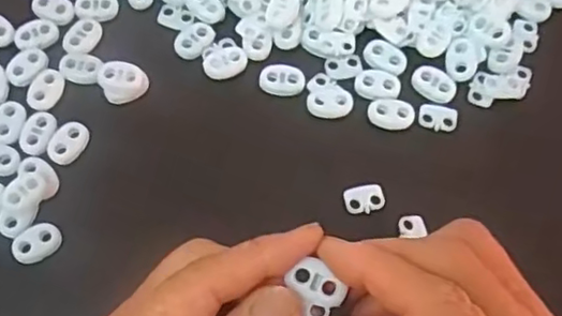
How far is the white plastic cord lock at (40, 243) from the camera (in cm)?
30.0
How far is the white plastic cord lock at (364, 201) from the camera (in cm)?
31.1
